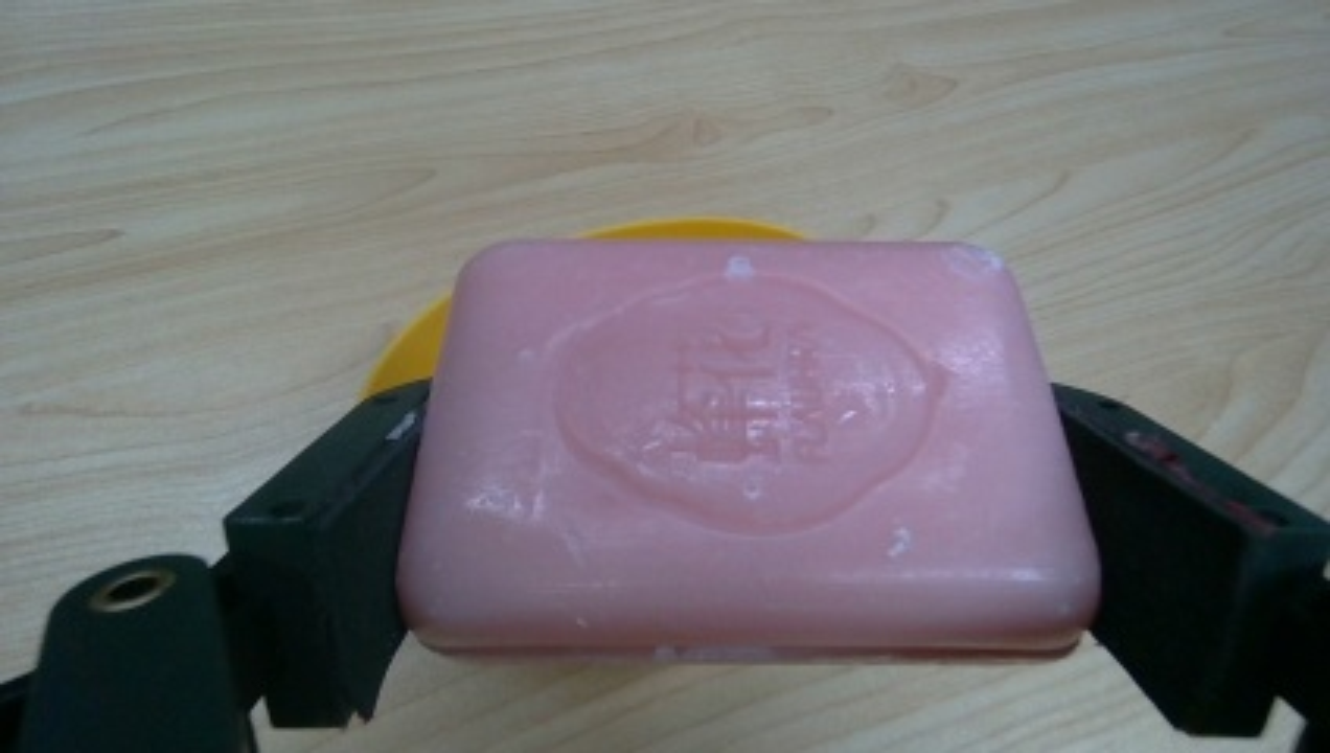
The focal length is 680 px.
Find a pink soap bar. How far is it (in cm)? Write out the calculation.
Position in the image: (751, 450)
Endpoints: (421, 450), (1064, 450)
Size in pixels = 1064 − 421 = 643 px
True size ≈ 7.5 cm
Distance from the camera = focal length × true size / size in pixels = 680 × 7.5 / 643 = 7.9 cm
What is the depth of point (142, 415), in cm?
18.9
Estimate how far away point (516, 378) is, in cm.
8.2
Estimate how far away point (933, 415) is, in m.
0.079
